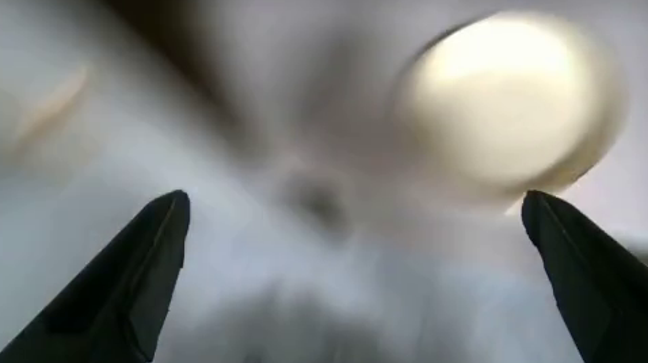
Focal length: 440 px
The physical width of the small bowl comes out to 15 centimeters.
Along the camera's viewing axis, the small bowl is 35 centimeters out.
